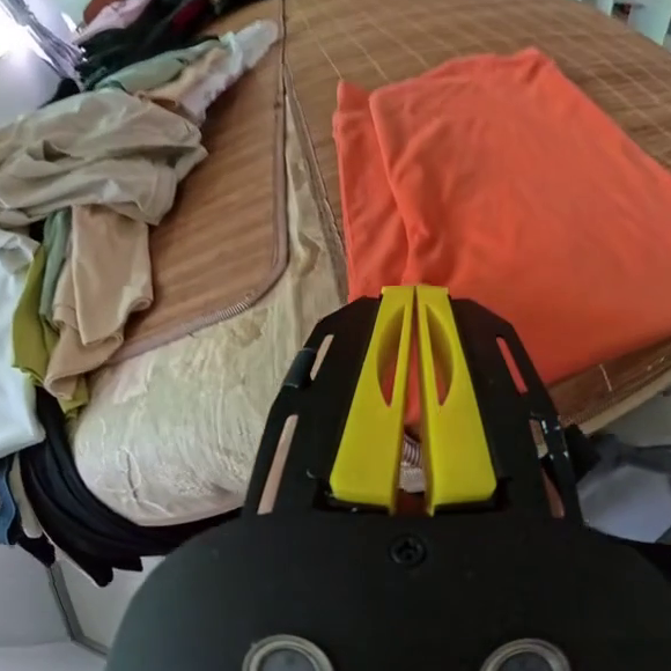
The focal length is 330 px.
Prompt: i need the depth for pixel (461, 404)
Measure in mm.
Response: 76

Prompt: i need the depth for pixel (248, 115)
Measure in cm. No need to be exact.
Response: 53

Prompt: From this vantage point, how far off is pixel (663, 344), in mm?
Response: 177

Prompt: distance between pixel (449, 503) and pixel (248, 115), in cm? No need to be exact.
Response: 68

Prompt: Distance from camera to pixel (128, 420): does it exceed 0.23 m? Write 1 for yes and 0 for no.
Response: 1

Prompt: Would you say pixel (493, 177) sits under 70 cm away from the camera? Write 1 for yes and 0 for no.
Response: 1

